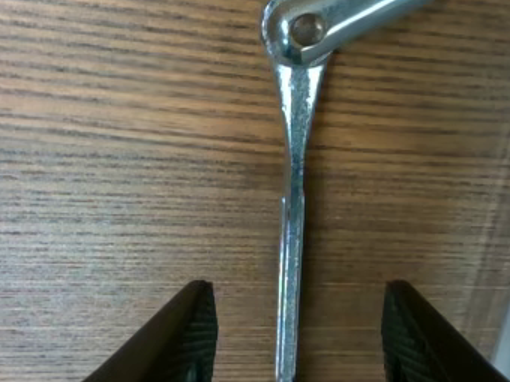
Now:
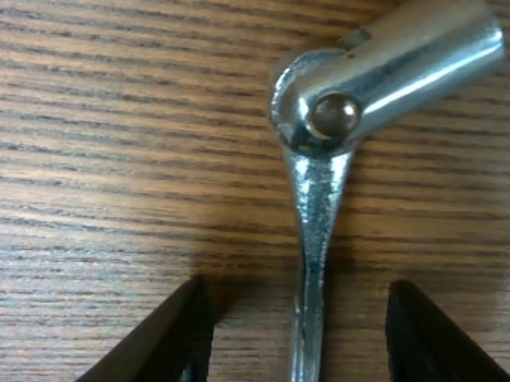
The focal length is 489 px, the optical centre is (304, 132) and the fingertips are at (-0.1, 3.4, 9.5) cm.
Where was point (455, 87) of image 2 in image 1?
[401, 12]
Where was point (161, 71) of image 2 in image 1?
[176, 7]
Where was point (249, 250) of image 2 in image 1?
[245, 158]
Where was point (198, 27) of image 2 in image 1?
out of view
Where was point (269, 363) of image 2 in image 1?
[262, 259]
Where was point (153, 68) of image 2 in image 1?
[171, 5]
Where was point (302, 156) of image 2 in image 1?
[285, 67]
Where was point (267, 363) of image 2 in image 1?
[261, 259]
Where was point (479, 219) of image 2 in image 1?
[430, 133]
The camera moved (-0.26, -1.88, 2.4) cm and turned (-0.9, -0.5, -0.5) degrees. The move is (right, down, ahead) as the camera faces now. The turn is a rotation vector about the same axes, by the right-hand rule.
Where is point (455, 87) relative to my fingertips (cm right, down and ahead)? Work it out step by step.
Same point in image 1: (401, 12)
Lens distortion: small
Corrected for the turn = (401, 12) rotated by (0.9, 0.5, 0.5) degrees = (407, 4)
Parallax in y = 4 - 87 = -83 px
Pixels from centre = 4 - 132 = -128 px
Depth = (focal length * move down - pixels from centre * move ahead) / parallax = (489 * (-1.88) - (-128) * 2.4) / (-83) = (-919.32 - (-307.2)) / (-83) = -612.12 / (-83) = 7.4 cm
Right of the camera = (x - centre x) * depth / focal length = (455 - 304) * 7.4 / 489 = 2.3 cm
Down from the camera = (y - centre y) * depth / focal length = (87 - 132) * 7.4 / 489 = -0.7 cm
From the fingertips = (right, down, depth) - fingertips = (2.3, -0.7, 7.4) - (-0.1, 3.4, 9.5) = (2.4, -4.1, -2.1) cm
Would the fingertips close on that exact spot? no
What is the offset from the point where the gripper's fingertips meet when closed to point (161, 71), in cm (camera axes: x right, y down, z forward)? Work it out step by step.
Same point in image 1: (176, 7)
Lens distortion: small
Corrected for the turn = (176, 7) rotated by (0.9, 0.5, 0.5) degrees = (181, -2)
Parallax in y = -2 - 71 = -73 px
Pixels from centre = -2 - 132 = -134 px
Depth = (focal length * move down - pixels from centre * move ahead) / parallax = (489 * (-1.88) - (-134) * 2.4) / (-73) = (-919.32 - (-321.6)) / (-73) = -597.72 / (-73) = 8.2 cm
Right of the camera = (x - centre x) * depth / focal length = (161 - 304) * 8.2 / 489 = -2.4 cm
Down from the camera = (y - centre y) * depth / focal length = (71 - 132) * 8.2 / 489 = -1.0 cm
From the fingertips = (right, down, depth) - fingertips = (-2.4, -1.0, 8.2) - (-0.1, 3.4, 9.5) = (-2.3, -4.4, -1.3) cm
Would the fingertips close on that exact spot? no
